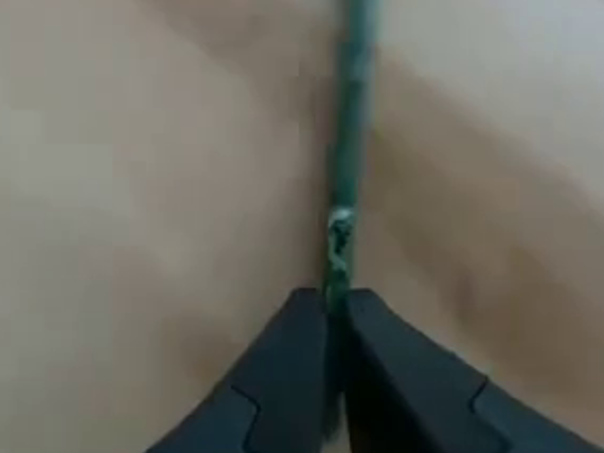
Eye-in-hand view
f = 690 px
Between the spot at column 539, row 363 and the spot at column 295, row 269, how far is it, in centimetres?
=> It's about 3.9 centimeters.
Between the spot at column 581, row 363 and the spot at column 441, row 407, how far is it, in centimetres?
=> It's about 4.3 centimeters.
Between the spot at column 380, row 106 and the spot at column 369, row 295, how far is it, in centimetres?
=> It's about 3.0 centimeters.
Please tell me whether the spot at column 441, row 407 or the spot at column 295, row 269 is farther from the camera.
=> The spot at column 295, row 269 lies farther out.
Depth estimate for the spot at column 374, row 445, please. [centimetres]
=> Depth: 8.7 centimeters.
